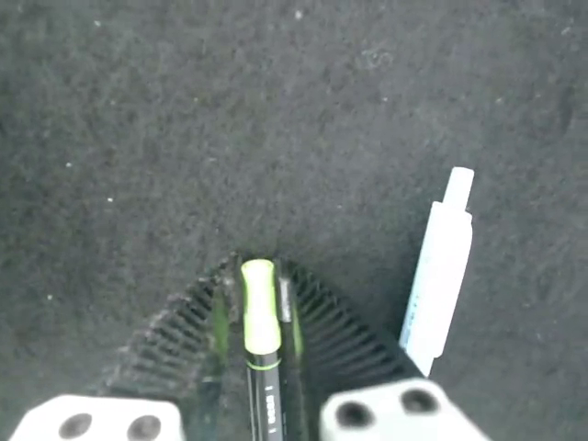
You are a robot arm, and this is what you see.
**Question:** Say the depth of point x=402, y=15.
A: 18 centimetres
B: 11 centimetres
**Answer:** B

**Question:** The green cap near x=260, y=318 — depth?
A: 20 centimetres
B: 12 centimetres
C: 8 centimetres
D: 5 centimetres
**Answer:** B

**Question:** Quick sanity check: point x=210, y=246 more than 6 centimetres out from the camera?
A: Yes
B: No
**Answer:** A

